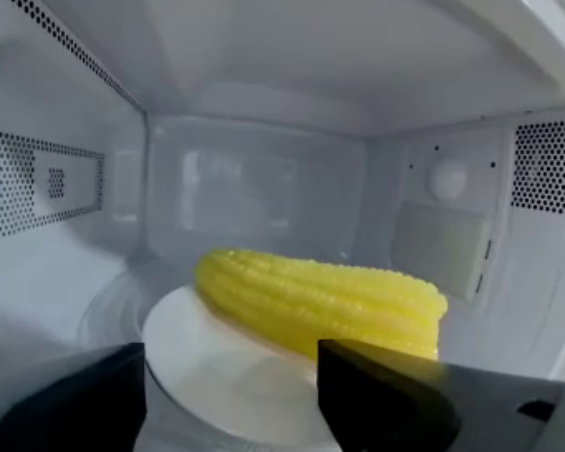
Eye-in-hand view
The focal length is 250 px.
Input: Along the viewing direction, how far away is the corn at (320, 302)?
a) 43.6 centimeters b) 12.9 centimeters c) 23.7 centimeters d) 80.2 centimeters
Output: b) 12.9 centimeters
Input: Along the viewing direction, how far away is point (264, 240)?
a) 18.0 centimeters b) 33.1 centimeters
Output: b) 33.1 centimeters
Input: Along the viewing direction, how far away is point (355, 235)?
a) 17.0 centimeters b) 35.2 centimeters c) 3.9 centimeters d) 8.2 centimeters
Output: b) 35.2 centimeters
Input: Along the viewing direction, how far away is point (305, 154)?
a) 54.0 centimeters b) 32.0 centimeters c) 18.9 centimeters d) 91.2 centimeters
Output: b) 32.0 centimeters
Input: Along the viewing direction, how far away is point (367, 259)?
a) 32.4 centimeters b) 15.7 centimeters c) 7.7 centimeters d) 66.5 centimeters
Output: a) 32.4 centimeters
